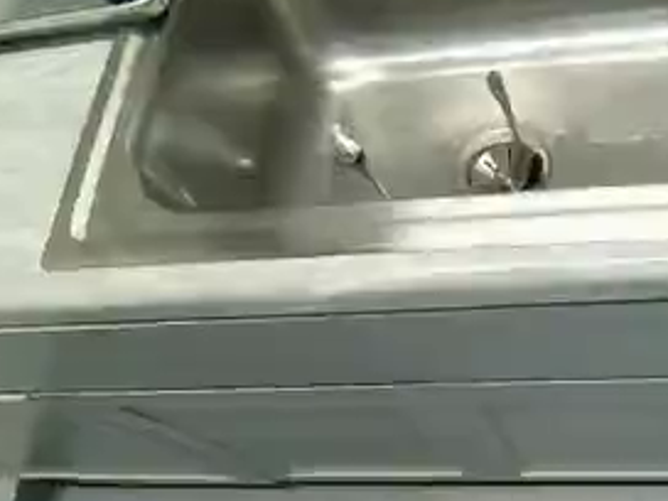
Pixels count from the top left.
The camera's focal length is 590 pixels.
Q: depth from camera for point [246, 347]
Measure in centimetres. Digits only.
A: 52.2
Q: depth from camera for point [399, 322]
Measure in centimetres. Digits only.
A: 44.0
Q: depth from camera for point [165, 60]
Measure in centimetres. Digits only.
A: 60.4
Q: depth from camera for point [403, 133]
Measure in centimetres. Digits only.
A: 75.5
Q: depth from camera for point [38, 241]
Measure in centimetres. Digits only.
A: 54.0
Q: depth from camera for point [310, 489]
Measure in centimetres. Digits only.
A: 122.2
